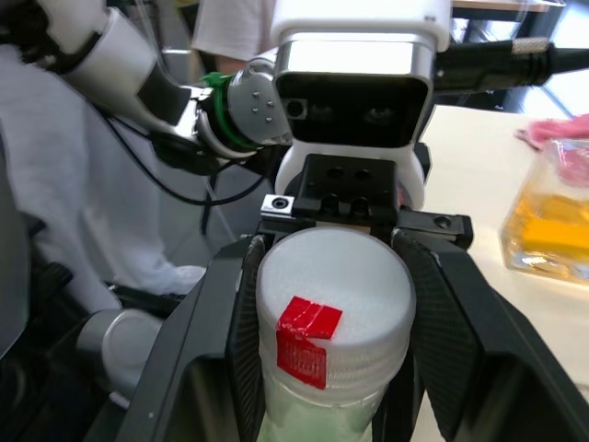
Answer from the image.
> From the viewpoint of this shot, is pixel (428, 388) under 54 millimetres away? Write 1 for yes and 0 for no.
0
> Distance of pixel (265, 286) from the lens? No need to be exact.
The depth is 80 millimetres.
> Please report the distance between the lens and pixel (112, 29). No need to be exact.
Looks like 243 millimetres.
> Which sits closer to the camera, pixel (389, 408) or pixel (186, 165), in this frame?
Going with pixel (389, 408).
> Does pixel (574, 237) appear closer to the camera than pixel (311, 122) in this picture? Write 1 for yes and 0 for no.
0
